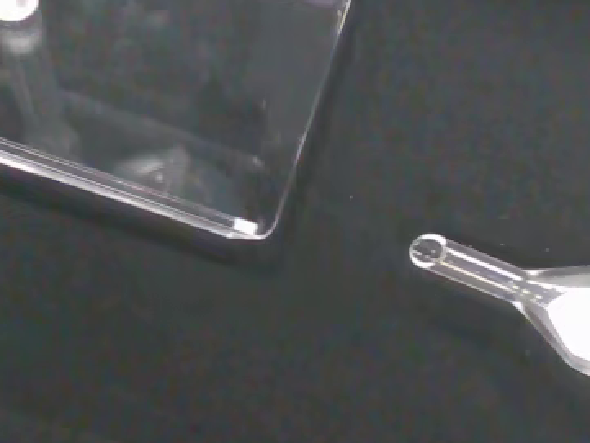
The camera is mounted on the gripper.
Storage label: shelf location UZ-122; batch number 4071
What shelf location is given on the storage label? UZ-122
Quick check: how far is the point at column 123, row 319 from the point at column 432, row 187 (meters)? Format: JSON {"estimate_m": 0.107}
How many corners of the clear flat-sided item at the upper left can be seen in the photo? One corner
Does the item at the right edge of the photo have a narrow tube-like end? Yes, it has a narrow tube-like end.
Say the depth of the point at column 245, row 102. (Unit: meters) Format: JSON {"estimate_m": 0.325}
Tell me how far into the scene the spot at pixel column 584, row 321 sits, measured from the camera. (Unit: meters) Format: JSON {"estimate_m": 0.318}
What's the camera depth reading for the point at column 348, row 151 (meters)? Format: JSON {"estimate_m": 0.327}
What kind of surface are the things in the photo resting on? They are resting on a plain, dark surface.
